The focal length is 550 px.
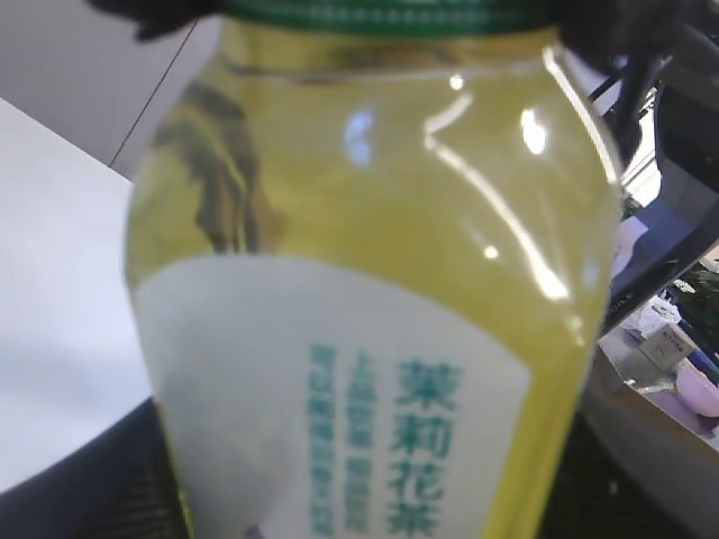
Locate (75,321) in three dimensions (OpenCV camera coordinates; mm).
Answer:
(-238, 59, 467)

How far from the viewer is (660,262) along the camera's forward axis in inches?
15.37

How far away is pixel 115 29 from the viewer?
852mm

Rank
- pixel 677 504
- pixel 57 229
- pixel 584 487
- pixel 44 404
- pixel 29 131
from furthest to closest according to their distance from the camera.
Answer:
pixel 29 131 > pixel 57 229 > pixel 44 404 > pixel 584 487 > pixel 677 504

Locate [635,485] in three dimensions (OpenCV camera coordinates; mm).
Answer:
(36, 31, 74)

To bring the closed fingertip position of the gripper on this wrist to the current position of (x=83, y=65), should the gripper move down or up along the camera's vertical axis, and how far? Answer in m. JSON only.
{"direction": "up", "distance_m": 0.322}

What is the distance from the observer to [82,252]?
1.757ft

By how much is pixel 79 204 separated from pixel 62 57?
412 millimetres

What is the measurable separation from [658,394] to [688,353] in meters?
0.30

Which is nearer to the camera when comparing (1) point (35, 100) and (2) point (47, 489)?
(2) point (47, 489)

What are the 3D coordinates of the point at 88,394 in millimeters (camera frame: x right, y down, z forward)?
(-206, 109, 422)

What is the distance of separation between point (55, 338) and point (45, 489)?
0.42m

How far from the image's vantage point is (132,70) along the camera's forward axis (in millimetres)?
880

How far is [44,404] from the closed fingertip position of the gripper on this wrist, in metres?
0.36

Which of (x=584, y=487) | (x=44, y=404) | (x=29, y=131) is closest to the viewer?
(x=584, y=487)

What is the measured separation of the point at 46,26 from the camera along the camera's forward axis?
844mm

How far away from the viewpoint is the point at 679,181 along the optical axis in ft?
1.25

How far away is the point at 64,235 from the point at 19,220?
0.129 feet

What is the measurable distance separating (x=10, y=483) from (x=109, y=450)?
0.33m

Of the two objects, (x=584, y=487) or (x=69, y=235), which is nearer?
(x=584, y=487)

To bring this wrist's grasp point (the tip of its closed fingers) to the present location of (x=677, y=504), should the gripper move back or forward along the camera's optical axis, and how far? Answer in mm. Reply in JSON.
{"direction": "back", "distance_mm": 52}

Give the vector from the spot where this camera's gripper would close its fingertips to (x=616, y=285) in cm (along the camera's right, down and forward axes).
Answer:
(18.3, -0.7, 28.2)

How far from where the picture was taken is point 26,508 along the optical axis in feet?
0.22

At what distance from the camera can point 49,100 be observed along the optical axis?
892 mm

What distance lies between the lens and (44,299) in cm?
46.3

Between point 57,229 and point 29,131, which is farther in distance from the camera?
point 29,131

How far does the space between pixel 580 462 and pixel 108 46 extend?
0.95m
